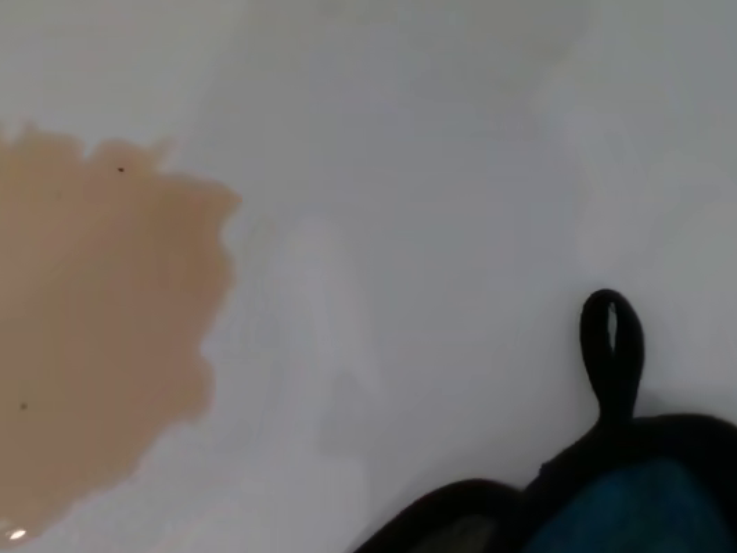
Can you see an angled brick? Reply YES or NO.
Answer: NO
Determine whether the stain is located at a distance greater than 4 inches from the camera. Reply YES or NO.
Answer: YES
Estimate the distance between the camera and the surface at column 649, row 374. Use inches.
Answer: 8.8 inches
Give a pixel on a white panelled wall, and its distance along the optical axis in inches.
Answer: This image doesn't seem to have a white panelled wall in it.
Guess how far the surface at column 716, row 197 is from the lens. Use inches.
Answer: 9.2 inches
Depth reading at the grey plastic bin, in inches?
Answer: I can't see the grey plastic bin here.
